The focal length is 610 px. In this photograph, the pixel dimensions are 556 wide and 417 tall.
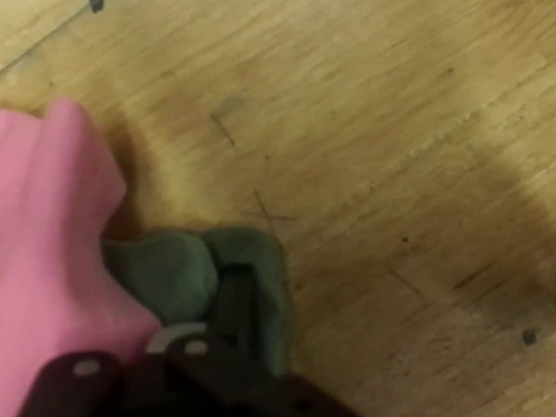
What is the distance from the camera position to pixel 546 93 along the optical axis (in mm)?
153

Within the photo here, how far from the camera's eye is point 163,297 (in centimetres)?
15.2

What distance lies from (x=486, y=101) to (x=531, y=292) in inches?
2.13

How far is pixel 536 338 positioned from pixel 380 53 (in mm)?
90

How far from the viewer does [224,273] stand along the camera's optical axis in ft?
0.505

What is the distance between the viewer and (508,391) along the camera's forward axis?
173 mm

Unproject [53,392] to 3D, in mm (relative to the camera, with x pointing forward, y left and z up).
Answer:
(103, 37, -30)

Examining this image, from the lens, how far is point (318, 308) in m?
0.172

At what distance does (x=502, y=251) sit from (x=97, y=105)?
0.115 m

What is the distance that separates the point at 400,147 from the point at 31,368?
100 millimetres

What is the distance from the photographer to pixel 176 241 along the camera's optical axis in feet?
0.513

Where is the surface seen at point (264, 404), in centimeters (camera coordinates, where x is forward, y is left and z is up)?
(9.2, 0.2, -2.9)

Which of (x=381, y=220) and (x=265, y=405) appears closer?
(x=265, y=405)

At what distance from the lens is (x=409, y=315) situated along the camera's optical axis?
0.559 feet

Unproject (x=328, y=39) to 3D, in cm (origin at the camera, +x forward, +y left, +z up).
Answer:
(15.5, -1.3, 4.3)

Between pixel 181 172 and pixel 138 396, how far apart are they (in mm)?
70

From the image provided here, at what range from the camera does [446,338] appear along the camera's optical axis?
171 mm

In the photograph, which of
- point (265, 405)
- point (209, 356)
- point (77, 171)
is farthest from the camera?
point (77, 171)

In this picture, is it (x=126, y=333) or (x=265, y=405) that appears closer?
(x=265, y=405)

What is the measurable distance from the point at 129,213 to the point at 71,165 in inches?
1.32

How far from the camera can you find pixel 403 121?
0.519 ft

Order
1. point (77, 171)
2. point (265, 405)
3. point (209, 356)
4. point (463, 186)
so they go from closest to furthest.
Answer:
point (265, 405)
point (209, 356)
point (77, 171)
point (463, 186)

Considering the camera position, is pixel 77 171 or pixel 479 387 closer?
pixel 77 171
